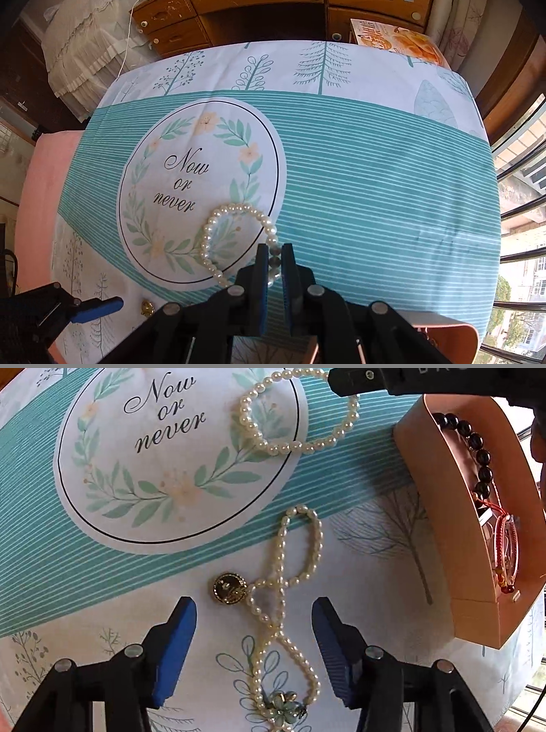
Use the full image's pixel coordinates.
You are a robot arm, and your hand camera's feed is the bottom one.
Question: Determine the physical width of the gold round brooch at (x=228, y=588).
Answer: About 2.0 cm, judging by the image.

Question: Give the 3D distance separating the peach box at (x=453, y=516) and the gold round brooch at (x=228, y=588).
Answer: Straight line: 15.0 cm.

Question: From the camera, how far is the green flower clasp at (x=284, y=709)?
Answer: Roughly 13.5 cm from the viewpoint.

